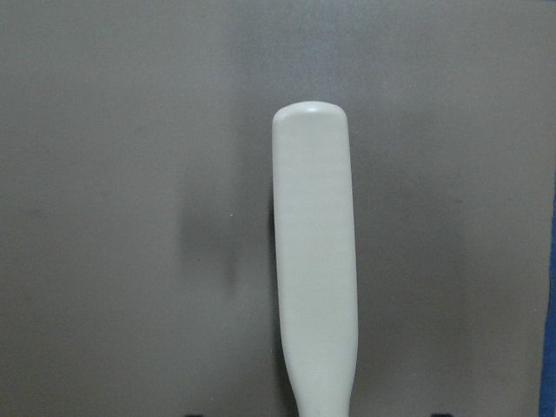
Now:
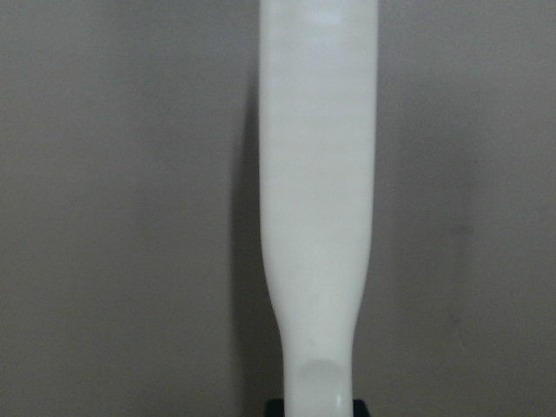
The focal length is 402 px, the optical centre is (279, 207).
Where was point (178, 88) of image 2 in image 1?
out of view
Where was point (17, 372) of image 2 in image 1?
out of view
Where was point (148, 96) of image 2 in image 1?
out of view
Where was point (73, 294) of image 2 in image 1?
out of view
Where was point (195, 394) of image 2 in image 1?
out of view
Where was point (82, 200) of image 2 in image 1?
out of view
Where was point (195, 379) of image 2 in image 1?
out of view
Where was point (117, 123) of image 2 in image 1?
out of view
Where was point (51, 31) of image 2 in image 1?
out of view
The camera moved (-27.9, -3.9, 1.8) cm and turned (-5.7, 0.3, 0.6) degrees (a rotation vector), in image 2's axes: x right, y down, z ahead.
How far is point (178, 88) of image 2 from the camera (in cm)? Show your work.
In image 1: out of view, so can't triangulate
Depth by eye: about 24.7 cm
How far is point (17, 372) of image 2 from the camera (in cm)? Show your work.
In image 1: out of view, so can't triangulate
Depth by eye: about 26.3 cm
